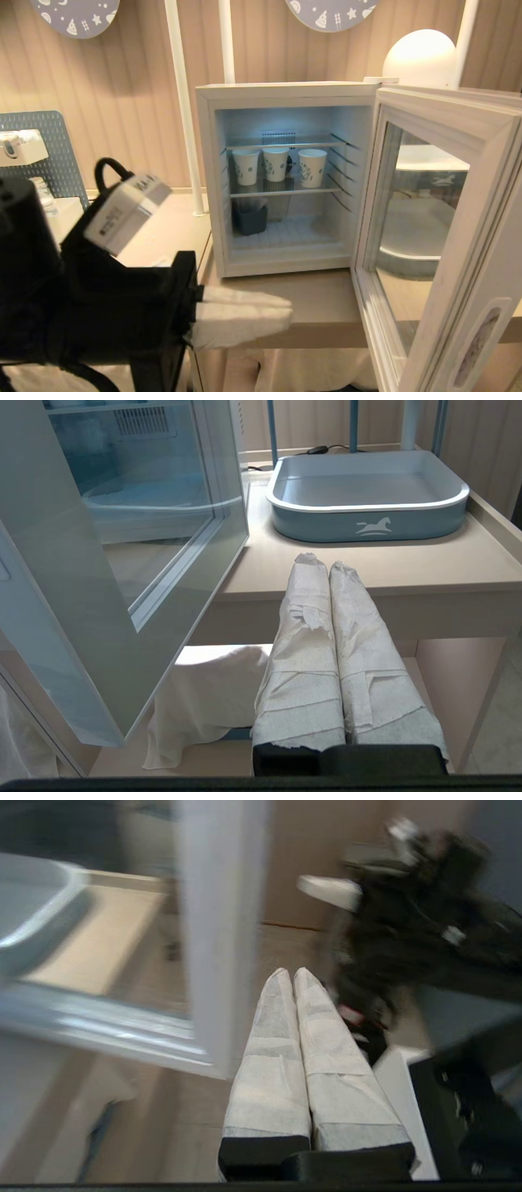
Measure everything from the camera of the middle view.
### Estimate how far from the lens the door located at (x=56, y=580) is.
Its depth is about 21.7 cm.

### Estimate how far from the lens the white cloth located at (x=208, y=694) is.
Depth: 76.4 cm.

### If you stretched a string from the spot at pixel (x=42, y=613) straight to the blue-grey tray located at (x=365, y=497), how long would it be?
Best guess: 64.4 cm.

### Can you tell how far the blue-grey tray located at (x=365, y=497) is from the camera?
71.6 cm.

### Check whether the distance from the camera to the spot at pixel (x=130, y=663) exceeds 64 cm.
No

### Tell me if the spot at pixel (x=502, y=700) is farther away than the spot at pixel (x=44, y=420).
Yes

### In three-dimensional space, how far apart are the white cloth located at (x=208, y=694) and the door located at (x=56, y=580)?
Around 58.8 cm.

